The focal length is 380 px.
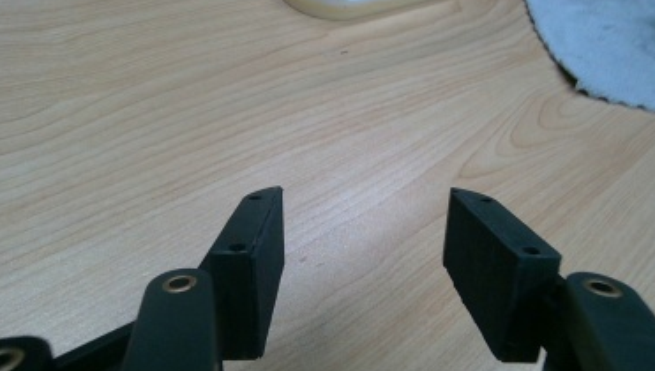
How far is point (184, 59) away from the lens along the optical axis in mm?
209

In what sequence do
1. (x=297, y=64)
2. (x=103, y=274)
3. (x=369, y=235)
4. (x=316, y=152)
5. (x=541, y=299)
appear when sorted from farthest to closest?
(x=297, y=64) > (x=316, y=152) > (x=369, y=235) > (x=103, y=274) > (x=541, y=299)

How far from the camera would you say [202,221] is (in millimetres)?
148

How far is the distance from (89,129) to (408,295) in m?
0.152

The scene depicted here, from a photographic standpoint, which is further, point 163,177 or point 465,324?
point 163,177

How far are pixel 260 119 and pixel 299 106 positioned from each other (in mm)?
22

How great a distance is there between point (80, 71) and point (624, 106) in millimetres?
322

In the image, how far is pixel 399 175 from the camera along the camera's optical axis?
0.180 meters

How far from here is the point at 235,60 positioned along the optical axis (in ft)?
0.705

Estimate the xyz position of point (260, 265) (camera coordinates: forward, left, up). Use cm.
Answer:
(7.7, 1.3, -1.6)

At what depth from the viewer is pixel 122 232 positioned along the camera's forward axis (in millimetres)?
140

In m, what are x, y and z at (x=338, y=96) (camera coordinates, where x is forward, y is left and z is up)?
(0.209, -0.006, 0.048)

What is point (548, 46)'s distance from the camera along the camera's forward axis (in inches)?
11.14

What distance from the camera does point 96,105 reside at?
177 mm

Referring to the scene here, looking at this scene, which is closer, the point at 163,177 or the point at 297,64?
the point at 163,177

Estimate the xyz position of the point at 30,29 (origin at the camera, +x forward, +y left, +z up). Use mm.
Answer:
(205, 157, 83)

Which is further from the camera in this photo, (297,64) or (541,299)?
(297,64)

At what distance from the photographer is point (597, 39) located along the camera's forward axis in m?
0.303

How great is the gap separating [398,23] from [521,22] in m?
0.110

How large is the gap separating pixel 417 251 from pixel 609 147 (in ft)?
0.492

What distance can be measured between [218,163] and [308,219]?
0.156 ft

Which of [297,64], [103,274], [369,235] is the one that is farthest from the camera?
[297,64]

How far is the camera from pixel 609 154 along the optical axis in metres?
0.216
